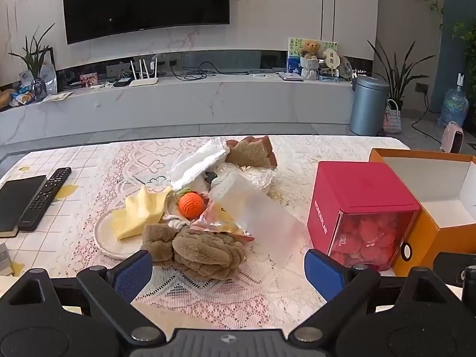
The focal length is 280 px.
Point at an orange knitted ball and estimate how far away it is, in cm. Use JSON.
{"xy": [190, 205], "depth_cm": 44.0}
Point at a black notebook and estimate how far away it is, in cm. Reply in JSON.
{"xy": [0, 216], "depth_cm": 43.7}
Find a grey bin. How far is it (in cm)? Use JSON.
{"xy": [371, 92], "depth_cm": 156.0}
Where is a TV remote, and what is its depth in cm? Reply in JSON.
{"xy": [29, 220], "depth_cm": 43.2}
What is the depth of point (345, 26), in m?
1.712
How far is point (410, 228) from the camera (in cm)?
31.2
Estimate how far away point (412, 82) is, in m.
1.948
